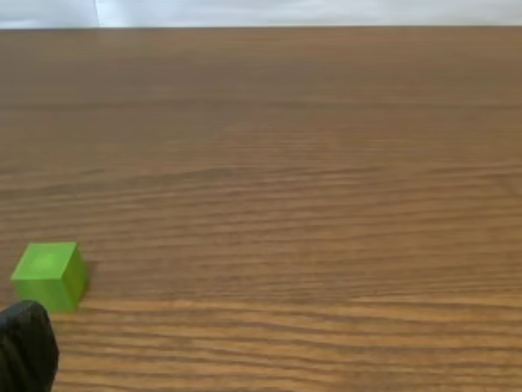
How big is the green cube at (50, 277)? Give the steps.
True size ≈ 3.7 cm
Endpoints: (50, 242), (50, 312)
Size in the image = 312 − 242 = 70 px
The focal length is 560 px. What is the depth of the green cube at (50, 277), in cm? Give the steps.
Distance = focal length × true size / size in the image = 560 × 3.7 / 70 = 29.6 cm
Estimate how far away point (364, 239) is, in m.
0.344
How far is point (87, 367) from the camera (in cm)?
27.2
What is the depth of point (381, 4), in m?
0.606
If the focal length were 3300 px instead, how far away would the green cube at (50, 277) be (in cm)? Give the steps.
Distance = focal length × true size / size in the image = 3300 × 3.7 / 70 = 174.4 cm
